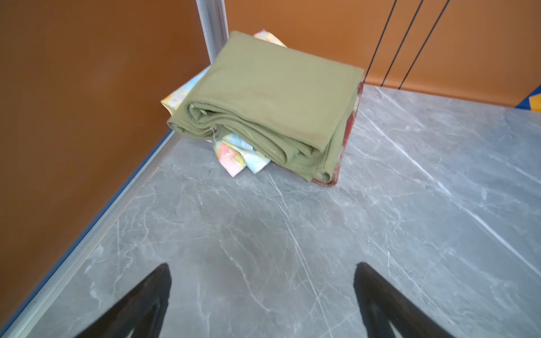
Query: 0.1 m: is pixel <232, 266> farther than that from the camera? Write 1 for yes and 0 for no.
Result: 1
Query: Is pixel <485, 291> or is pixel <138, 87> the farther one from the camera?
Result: pixel <138, 87>
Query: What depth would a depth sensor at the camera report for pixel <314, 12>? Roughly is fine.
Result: 0.36 m
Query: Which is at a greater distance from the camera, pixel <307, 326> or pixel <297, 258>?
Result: pixel <297, 258>
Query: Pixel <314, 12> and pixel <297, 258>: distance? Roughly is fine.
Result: 0.41 m
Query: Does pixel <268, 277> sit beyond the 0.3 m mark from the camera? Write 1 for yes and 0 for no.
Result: 0
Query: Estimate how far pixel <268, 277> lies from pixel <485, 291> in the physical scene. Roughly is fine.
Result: 0.21 m
